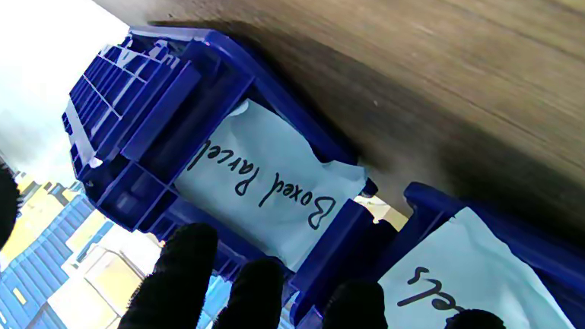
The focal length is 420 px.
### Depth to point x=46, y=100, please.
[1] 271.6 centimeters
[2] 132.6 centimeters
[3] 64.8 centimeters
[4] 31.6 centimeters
3

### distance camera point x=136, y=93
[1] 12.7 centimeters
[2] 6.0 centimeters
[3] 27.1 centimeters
3

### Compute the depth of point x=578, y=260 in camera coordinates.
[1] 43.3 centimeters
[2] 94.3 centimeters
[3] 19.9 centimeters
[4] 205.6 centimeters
3

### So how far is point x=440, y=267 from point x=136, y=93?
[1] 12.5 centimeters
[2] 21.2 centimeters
2

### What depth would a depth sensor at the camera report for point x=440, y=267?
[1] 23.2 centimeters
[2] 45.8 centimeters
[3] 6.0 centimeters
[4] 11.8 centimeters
1

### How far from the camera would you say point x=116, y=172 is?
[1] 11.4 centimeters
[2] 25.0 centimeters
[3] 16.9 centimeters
2

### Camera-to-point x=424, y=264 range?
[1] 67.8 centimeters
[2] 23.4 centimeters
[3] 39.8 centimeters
2

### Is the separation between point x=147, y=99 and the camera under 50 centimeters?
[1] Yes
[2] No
1

